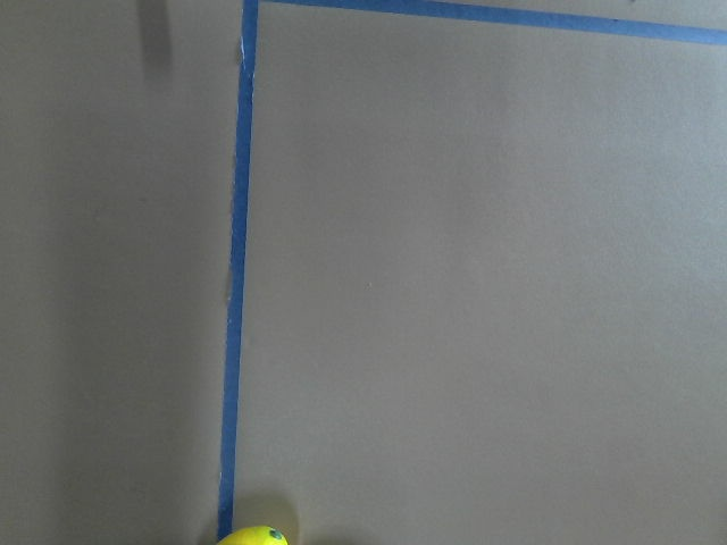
### The spot at [502, 196] is less than 30 centimetres from camera, true?
No

### The spot at [569, 484] is less than 83 centimetres from camera, true?
Yes

### The spot at [498, 378] is less than 80 centimetres from camera, true?
Yes

